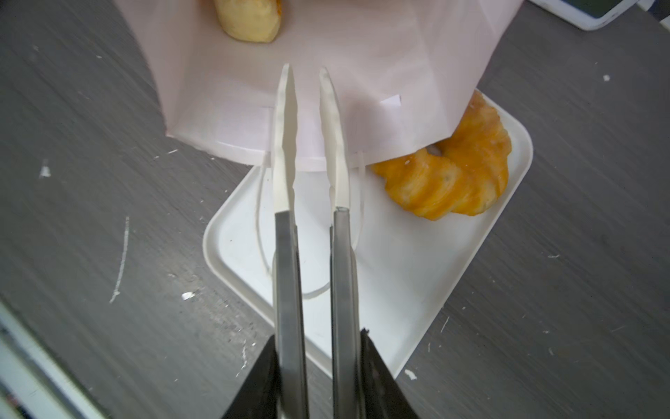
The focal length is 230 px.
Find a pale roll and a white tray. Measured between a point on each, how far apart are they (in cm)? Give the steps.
Pale roll: at (251, 18), depth ≈ 18.5 cm
White tray: at (405, 289), depth ≈ 23.5 cm
Difference in the image plane ≈ 25.8 cm
Depth difference = 23.5 - 18.5 = 5.0 cm
Distance = sqrt(difference in the image plane^2 + depth difference^2) = sqrt(25.8^2 + 5.0^2) = 26.3 cm
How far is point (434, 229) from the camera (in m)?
0.24
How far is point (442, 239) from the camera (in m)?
0.24
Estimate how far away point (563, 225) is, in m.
0.25
